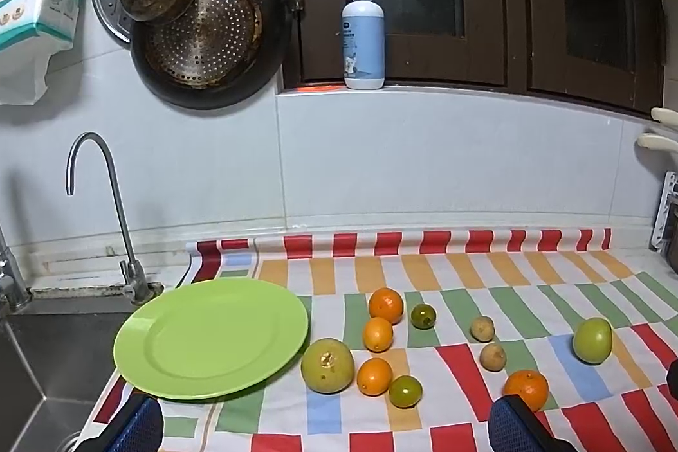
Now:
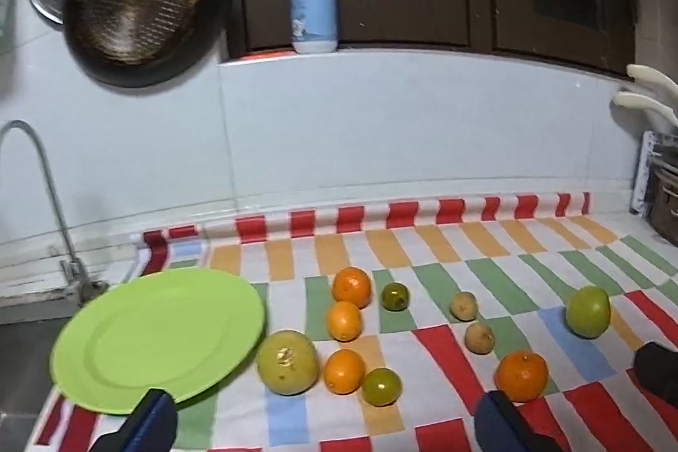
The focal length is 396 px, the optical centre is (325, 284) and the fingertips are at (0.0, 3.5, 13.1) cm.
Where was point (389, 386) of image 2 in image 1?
[411, 392]
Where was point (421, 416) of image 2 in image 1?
[437, 419]
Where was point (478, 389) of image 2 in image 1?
[487, 400]
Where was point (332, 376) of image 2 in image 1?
[364, 380]
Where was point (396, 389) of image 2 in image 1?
[417, 394]
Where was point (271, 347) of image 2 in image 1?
[314, 351]
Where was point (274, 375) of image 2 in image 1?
[317, 375]
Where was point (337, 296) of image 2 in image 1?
[373, 312]
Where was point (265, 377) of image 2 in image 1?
[308, 377]
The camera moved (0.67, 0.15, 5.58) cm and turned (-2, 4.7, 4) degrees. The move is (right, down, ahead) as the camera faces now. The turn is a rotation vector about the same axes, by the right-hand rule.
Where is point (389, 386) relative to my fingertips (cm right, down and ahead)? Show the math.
In image 1: (411, 392)
Lens distortion: small
Without the rotation = (411, 392) rotated by (2, -4.7, -4) degrees = (384, 371)
Shift in y = 371 - 386 = -15 px
Pixels from centre = 371 - 284 = 87 px
Depth = (focal length * move down - pixels from centre * move ahead) / shift = (396 * 0.15 - 87 * 5.58) / (-15) = (59.4 - 485.46) / (-15) = -426.06 / (-15) = 28.4 cm
Right of the camera ~ 4.7 cm
Down from the camera ~ 7.6 cm
From the fingertips = (right, down, depth) - fingertips = (4.7, 7.6, 28.4) - (0.0, 3.5, 13.1) = (4.7, 4.1, 15.3) cm
Is that point where the fingertips would close? no
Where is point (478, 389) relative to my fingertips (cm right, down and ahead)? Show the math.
In image 1: (487, 400)
Lens distortion: too large to triangulate
Estimated depth ~ 29.0 cm
Right of the camera ~ 12.1 cm
Down from the camera ~ 8.4 cm
From the fingertips = (right, down, depth) - fingertips = (12.1, 8.4, 29.0) - (0.0, 3.5, 13.1) = (12.1, 4.9, 15.9) cm
Is that point where the fingertips would close? no
